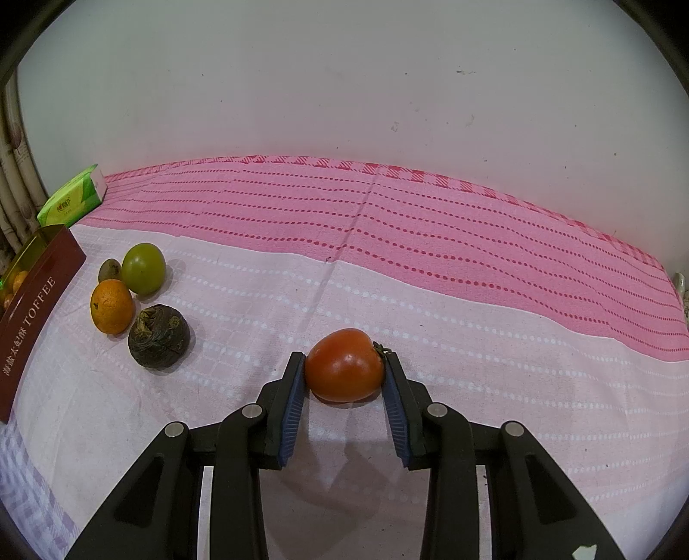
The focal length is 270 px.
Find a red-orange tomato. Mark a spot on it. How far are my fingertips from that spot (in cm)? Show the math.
Where the fingertips would meet: at (344, 365), depth ≈ 12.9 cm
Red-orange tomato: at (345, 365), depth ≈ 10.2 cm
Ahead = object depth − fingertip depth = 10.2 − 12.9 = -2.7 cm
Right of the fingertips ≈ 0.0 cm
Down from the fingertips ≈ -0.8 cm
Total distance = √(ahead² + right² + down²) = √((-2.7)² + 0.0² + (-0.8)²) = 2.8 cm
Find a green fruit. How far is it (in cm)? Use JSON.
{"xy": [143, 268], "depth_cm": 13.7}
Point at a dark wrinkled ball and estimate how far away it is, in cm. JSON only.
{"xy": [158, 336], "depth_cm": 11.1}
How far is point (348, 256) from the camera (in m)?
0.169
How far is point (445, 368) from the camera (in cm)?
12.2
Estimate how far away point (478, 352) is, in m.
0.127
